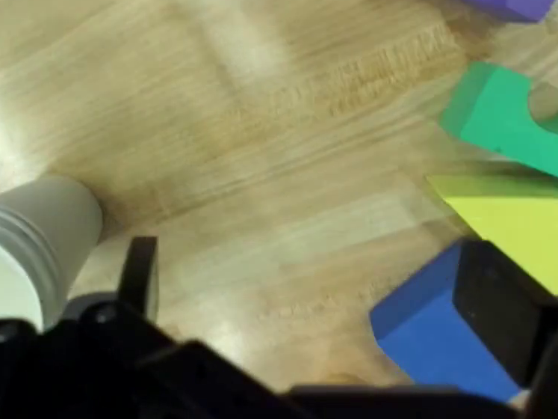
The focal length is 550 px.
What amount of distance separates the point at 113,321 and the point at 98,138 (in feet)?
0.77

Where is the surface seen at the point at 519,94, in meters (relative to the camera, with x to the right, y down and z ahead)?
(0.110, -0.053, 0.270)

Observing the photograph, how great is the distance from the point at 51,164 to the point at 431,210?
0.752 feet

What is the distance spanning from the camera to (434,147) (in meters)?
0.32

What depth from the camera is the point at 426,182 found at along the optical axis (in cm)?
32.3

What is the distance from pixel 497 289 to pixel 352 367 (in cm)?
23.2

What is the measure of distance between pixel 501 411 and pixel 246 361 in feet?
0.93

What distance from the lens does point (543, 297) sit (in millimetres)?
135

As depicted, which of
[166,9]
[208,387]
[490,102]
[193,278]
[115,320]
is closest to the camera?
[208,387]

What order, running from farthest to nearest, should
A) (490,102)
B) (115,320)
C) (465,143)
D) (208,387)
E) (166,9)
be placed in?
(465,143)
(166,9)
(490,102)
(115,320)
(208,387)

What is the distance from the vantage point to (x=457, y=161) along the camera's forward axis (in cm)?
31.9

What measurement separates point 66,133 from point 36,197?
0.202ft

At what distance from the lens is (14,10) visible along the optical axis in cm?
29.6

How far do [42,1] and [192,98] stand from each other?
10.1 centimetres

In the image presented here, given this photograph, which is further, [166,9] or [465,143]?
[465,143]

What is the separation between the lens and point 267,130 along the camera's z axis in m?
0.32

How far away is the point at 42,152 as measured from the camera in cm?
32.3

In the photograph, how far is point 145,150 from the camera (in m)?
0.32

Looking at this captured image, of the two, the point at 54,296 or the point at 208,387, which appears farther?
the point at 54,296

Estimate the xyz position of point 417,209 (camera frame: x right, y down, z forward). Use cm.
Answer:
(7.9, 0.0, 32.9)

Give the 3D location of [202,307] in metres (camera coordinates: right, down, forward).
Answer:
(-0.050, 0.064, 0.355)

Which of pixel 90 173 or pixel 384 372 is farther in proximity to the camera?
pixel 384 372

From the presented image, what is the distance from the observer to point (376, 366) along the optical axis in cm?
36.4
